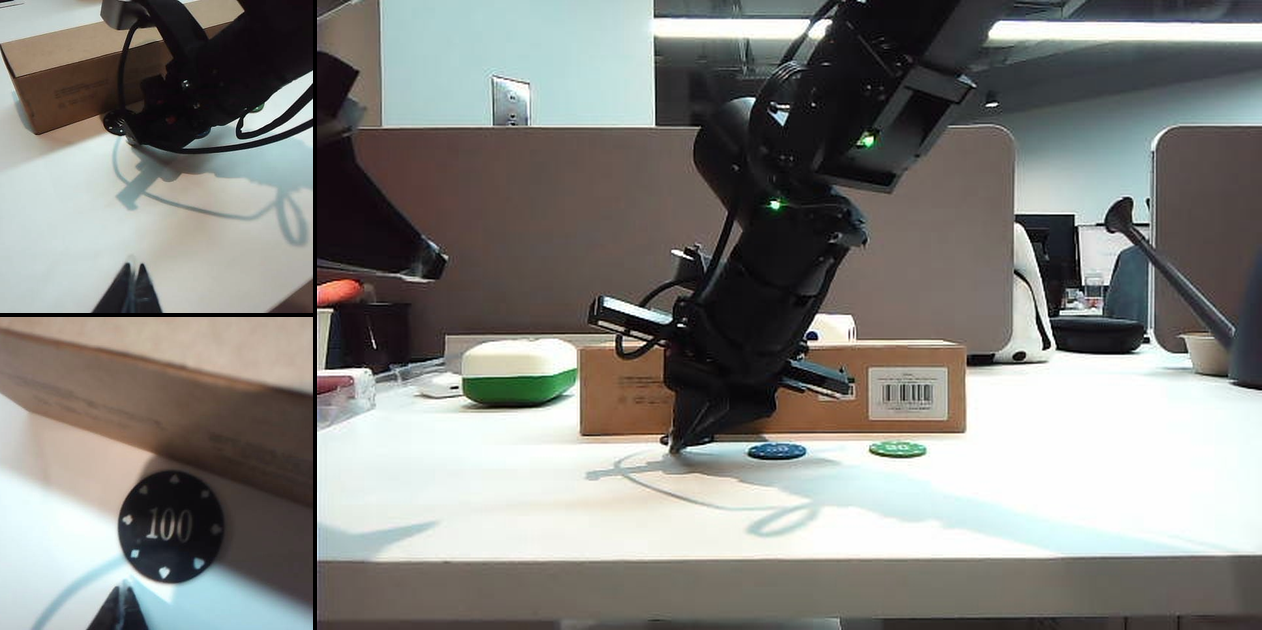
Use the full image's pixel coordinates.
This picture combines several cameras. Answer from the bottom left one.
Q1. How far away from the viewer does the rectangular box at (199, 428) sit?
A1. Close to 5.9 centimeters.

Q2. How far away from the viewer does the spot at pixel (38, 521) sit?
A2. Close to 11.6 centimeters.

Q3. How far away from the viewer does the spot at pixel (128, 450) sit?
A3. Close to 11.1 centimeters.

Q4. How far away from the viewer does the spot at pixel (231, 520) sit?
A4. Close to 9.6 centimeters.

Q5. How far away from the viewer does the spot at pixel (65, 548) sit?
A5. Close to 11.1 centimeters.

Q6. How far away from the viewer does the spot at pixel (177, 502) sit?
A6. Close to 10.1 centimeters.

